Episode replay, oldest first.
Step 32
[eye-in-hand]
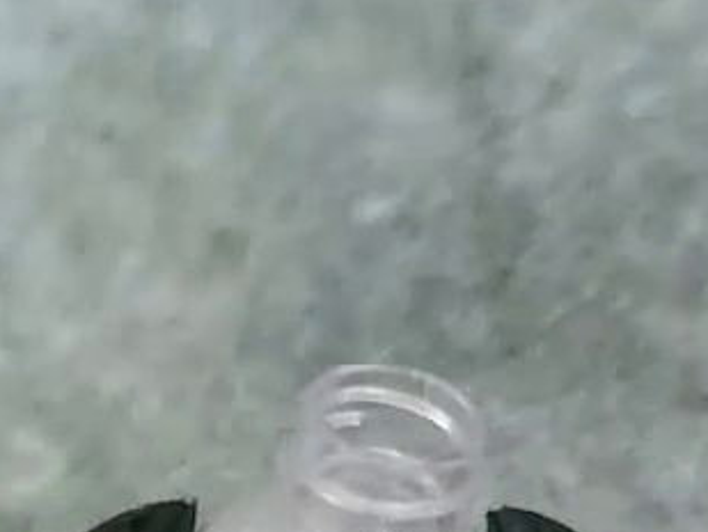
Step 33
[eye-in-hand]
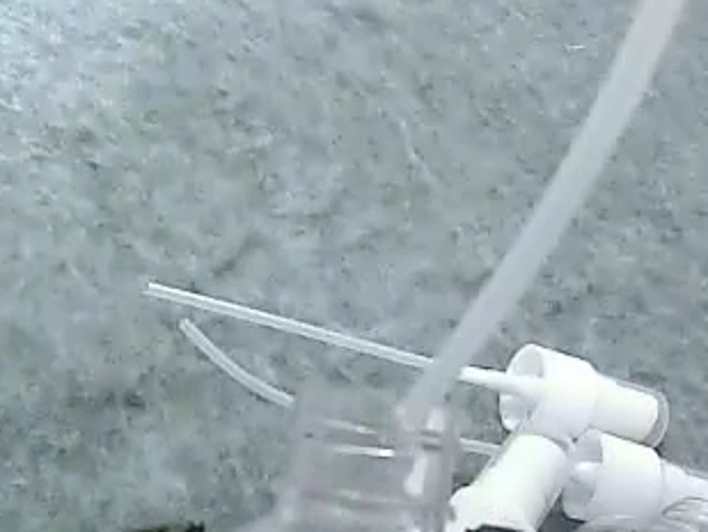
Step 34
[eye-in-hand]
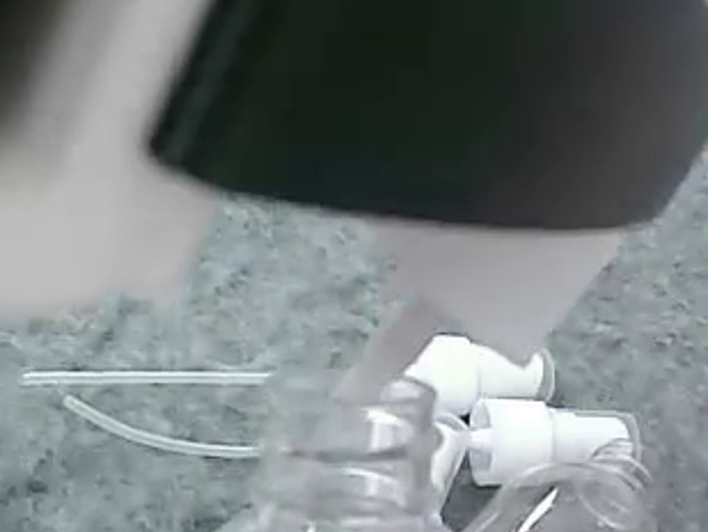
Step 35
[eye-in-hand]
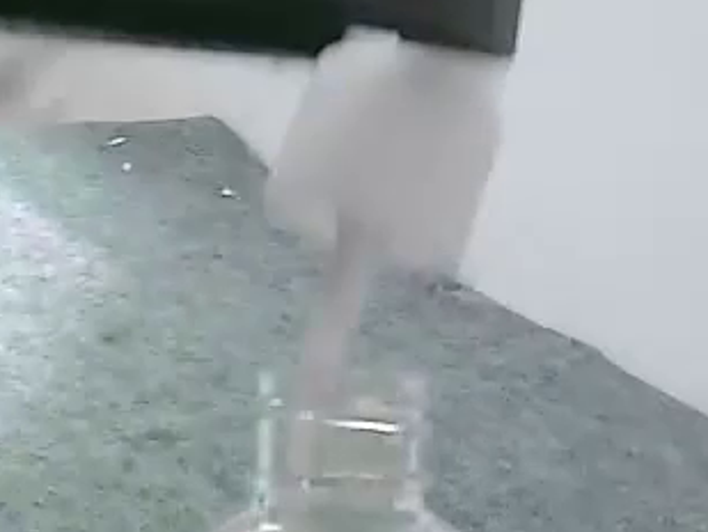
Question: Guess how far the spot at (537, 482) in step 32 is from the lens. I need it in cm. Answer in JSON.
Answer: {"answer_cm": 14.0}

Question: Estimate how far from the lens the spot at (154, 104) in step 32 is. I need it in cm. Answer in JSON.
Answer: {"answer_cm": 12.6}

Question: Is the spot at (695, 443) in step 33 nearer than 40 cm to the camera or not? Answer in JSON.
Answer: {"answer": true}

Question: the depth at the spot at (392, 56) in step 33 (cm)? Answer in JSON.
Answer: {"answer_cm": 36.0}

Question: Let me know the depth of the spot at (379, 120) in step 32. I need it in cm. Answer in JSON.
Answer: {"answer_cm": 12.5}

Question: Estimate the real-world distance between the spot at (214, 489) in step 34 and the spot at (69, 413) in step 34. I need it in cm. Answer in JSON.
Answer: {"answer_cm": 4.3}

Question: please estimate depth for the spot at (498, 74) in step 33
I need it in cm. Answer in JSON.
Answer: {"answer_cm": 37.7}

